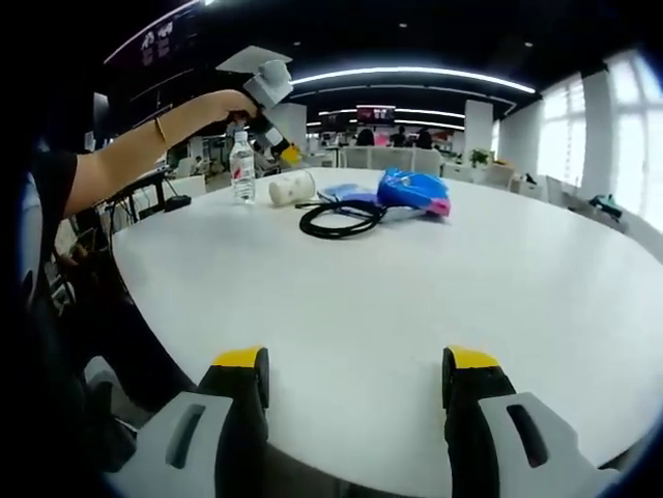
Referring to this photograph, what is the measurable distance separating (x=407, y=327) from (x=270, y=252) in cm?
18.5

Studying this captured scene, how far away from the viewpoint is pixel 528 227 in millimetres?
383

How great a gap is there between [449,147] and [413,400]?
20.401 feet

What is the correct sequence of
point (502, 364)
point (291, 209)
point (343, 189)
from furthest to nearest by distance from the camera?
point (343, 189) > point (291, 209) > point (502, 364)

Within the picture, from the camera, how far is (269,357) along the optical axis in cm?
12.6

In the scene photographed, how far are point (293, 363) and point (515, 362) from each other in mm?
155

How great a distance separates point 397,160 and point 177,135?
75.63 inches

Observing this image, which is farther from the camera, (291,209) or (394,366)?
(291,209)

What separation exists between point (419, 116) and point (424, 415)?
6227 mm

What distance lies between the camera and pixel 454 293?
0.189 meters

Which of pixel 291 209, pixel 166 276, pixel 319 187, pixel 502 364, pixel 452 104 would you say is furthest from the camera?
pixel 452 104

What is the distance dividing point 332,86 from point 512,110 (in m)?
4.822

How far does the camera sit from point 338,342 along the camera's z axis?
14.1cm

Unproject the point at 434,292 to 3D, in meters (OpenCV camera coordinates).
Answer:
(0.079, 0.036, 0.192)

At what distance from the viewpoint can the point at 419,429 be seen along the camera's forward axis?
0.083m

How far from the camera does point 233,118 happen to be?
281mm

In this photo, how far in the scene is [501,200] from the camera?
24.91 inches

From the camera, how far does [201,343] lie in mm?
126

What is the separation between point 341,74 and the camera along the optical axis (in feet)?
11.369

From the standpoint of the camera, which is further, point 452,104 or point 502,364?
point 452,104

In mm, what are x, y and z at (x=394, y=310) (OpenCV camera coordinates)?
(36, 47, 170)

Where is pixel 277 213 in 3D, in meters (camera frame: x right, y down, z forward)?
(-0.142, -0.077, 0.408)

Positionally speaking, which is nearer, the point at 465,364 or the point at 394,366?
the point at 465,364

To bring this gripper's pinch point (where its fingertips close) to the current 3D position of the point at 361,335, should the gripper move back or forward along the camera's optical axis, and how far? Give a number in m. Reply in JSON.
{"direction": "forward", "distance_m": 0.020}

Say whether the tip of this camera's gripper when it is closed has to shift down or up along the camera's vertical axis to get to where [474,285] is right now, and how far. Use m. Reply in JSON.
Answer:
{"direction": "up", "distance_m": 0.022}

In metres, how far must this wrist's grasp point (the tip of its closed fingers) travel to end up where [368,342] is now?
0.015

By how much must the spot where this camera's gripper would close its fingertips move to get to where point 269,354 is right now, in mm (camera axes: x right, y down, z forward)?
(-64, 12, 1)
